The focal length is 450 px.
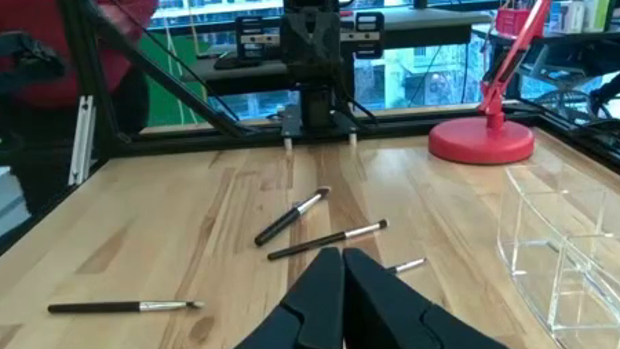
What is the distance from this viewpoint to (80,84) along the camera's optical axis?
69.4 cm

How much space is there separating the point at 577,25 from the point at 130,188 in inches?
86.50

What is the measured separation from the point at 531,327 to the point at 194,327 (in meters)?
0.25

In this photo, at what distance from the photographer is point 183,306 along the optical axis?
14.65 inches

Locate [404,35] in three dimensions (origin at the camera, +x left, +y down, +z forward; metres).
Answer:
(-0.225, -0.332, 1.084)

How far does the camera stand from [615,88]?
2.75m

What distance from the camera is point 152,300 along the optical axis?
15.07 inches

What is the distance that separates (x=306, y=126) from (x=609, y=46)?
255.3cm

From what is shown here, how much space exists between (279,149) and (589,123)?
18.02 inches

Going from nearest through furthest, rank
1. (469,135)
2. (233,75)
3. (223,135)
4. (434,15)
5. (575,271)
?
(575,271) < (469,135) < (223,135) < (233,75) < (434,15)

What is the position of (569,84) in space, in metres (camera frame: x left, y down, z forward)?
(-1.597, -0.550, 2.780)

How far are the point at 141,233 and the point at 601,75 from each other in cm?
295.3

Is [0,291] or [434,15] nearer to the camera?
[0,291]

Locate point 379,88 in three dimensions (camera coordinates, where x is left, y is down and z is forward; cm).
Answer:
(-50.7, -62.3, 330.8)

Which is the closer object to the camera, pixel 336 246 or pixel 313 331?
pixel 313 331

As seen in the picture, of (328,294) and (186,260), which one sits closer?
(328,294)

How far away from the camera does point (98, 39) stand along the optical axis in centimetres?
70.2

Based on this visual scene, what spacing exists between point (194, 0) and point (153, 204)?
3373 millimetres

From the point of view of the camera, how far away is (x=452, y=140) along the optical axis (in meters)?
0.64

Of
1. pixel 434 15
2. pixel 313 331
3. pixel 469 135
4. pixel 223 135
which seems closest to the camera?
pixel 313 331

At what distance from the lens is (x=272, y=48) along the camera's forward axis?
0.56 metres

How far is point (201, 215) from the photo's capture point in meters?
0.53

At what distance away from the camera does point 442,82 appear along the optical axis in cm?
319.7
